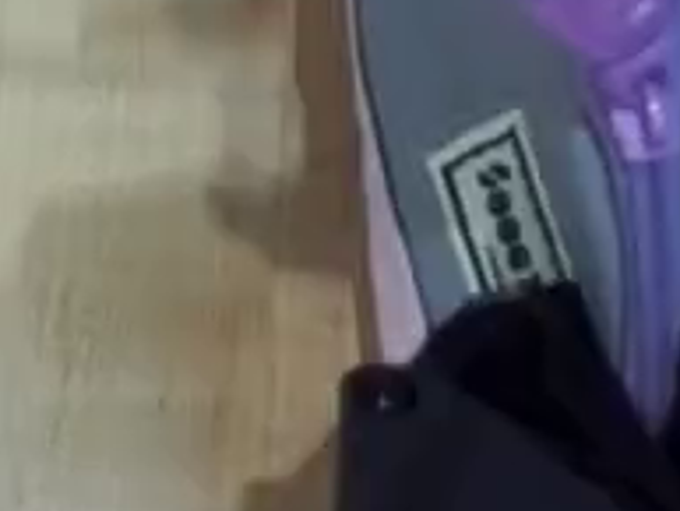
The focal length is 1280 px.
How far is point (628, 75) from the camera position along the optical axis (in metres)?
0.17

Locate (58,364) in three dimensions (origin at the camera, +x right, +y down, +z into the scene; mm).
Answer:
(-57, 22, 258)

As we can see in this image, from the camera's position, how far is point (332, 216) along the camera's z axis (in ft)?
0.91

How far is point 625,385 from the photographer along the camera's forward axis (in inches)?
6.78

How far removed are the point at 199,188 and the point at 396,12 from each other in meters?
0.07

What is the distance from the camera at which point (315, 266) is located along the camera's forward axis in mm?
272

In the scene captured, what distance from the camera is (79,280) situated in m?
0.26

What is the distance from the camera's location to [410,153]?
0.691 ft

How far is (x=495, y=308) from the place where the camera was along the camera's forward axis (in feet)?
0.60

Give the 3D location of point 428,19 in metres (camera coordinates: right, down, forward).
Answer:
(0.015, -0.040, 0.214)

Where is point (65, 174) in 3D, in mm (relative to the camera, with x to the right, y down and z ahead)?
(-59, -17, 272)

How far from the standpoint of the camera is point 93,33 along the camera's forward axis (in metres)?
0.28

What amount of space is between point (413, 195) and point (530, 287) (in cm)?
3.2

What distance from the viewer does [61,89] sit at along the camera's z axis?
0.915 ft

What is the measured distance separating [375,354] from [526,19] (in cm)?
9.0

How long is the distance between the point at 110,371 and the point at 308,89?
7.7 centimetres
